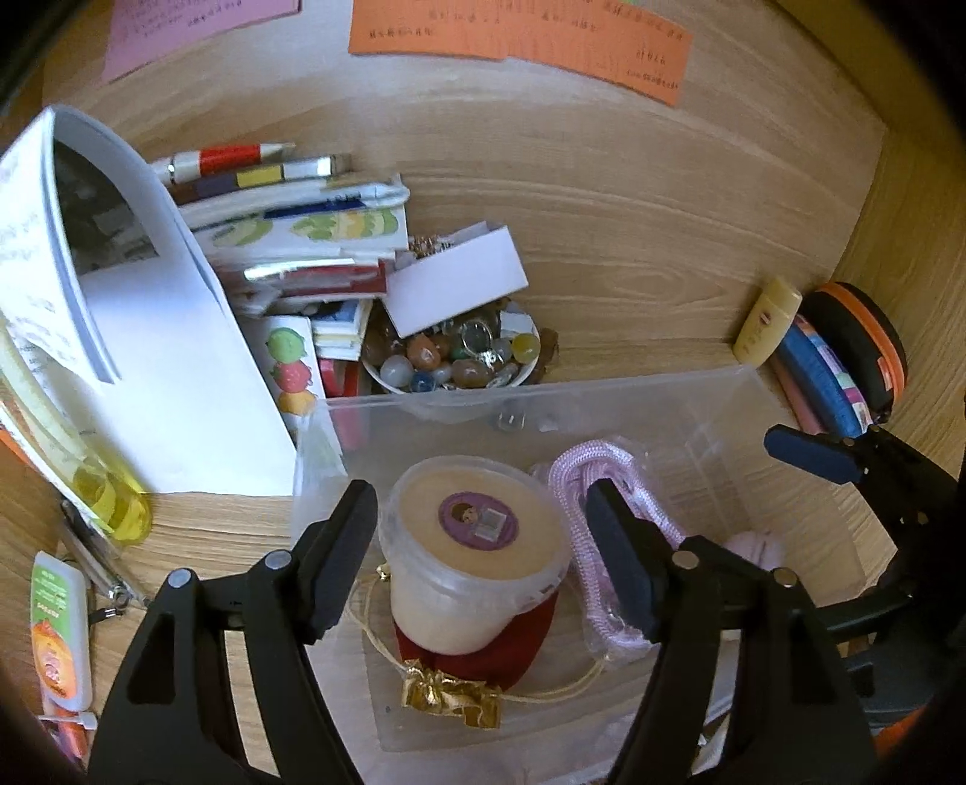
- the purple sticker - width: 0.03 meters
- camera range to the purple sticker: 0.12 meters
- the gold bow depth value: 0.12 meters
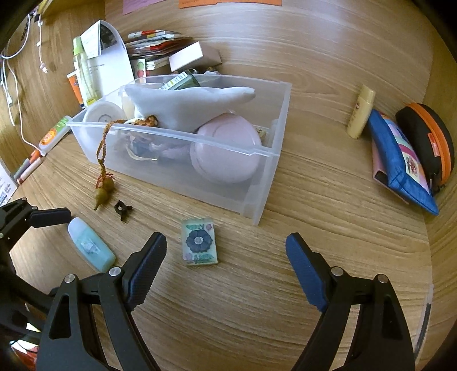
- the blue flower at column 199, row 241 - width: 0.02 meters
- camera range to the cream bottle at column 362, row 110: 0.20 meters
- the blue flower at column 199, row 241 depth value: 0.12 meters
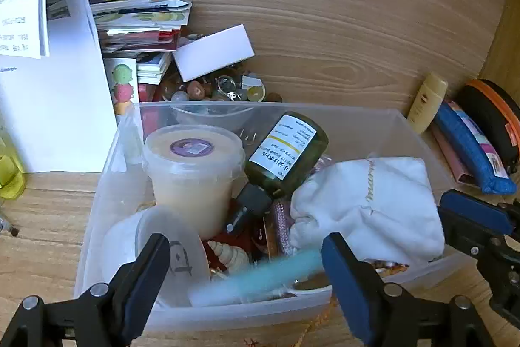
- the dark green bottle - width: 0.04 meters
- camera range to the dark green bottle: 0.17 meters
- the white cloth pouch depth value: 0.14 meters
